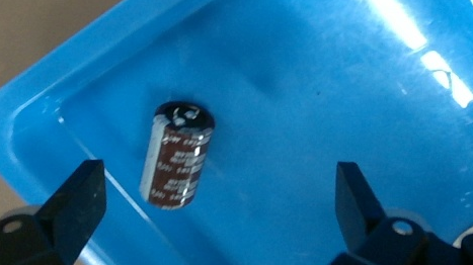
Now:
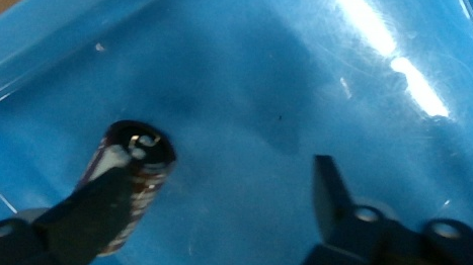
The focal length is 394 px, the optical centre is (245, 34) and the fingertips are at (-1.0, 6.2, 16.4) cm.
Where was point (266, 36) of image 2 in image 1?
[304, 26]
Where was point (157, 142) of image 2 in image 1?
[198, 114]
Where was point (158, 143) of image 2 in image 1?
[199, 115]
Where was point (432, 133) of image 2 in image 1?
[449, 104]
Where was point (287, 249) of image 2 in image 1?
[322, 208]
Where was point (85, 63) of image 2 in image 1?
[156, 52]
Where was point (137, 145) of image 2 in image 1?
[180, 116]
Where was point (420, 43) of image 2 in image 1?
[436, 28]
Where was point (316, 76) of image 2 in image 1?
[347, 57]
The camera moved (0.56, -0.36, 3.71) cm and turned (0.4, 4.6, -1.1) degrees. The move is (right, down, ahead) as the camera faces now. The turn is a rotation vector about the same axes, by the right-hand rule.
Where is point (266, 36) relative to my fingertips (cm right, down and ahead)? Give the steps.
In image 1: (304, 26)
Lens distortion: small
Corrected for the turn = (304, 26) rotated by (-0.4, -4.6, 1.1) degrees = (272, 30)
Shift in x = 272 - 266 = 6 px, too small to triangulate
Depth by eye ~ 15.7 cm
Right of the camera = (x - centre x) * depth / focal length = (266 - 245) * 15.7 / 394 = 0.8 cm
Down from the camera = (y - centre y) * depth / focal length = (36 - 34) * 15.7 / 394 = 0.1 cm
From the fingertips = (right, down, depth) - fingertips = (0.8, 0.1, 15.7) - (-1.0, 6.2, 16.4) = (1.8, -6.1, -0.7) cm
Would the fingertips close on that exact spot? no
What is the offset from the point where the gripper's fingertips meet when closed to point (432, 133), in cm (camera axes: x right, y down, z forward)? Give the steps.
In image 1: (449, 104)
Lens distortion: small
Corrected for the turn = (449, 104) rotated by (-0.4, -4.6, 1.1) degrees = (409, 108)
Shift in y = 108 - 133 = -25 px
Pixels from centre = 108 - 34 = 74 px
Depth = (focal length * move down - pixels from centre * move ahead) / shift = (394 * (-0.36) - 74 * 3.71) / (-25) = (-141.84 - 274.54) / (-25) = -416.38 / (-25) = 16.7 cm
Right of the camera = (x - centre x) * depth / focal length = (432 - 245) * 16.7 / 394 = 7.9 cm
Down from the camera = (y - centre y) * depth / focal length = (133 - 34) * 16.7 / 394 = 4.2 cm
From the fingertips = (right, down, depth) - fingertips = (7.9, 4.2, 16.7) - (-1.0, 6.2, 16.4) = (8.9, -2.0, 0.3) cm
Would the fingertips close on that exact spot? no
